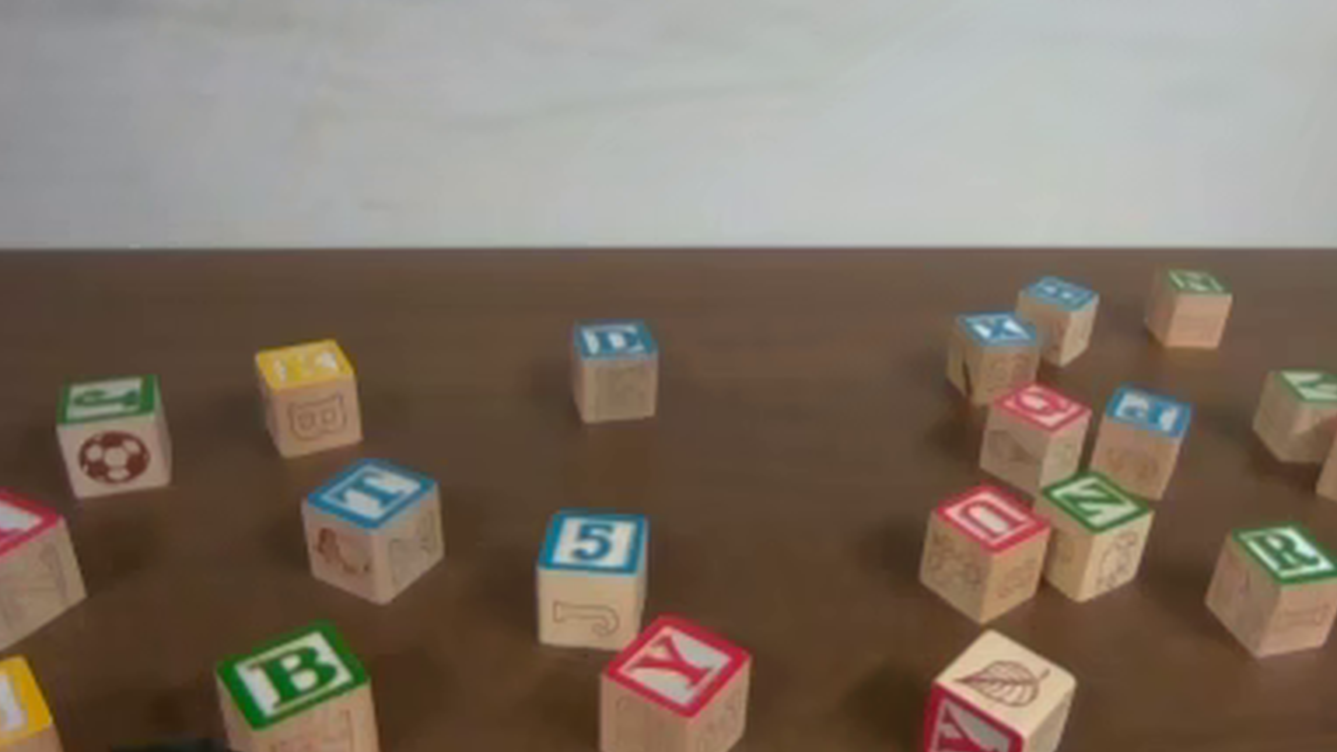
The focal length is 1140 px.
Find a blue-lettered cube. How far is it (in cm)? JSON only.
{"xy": [372, 512], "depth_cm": 35.3}
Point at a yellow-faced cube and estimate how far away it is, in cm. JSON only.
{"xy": [309, 389], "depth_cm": 41.9}
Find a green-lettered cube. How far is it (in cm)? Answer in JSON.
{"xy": [295, 687], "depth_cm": 28.9}
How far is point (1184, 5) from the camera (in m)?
0.629
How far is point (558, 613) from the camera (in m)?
0.348
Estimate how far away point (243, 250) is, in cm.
57.4
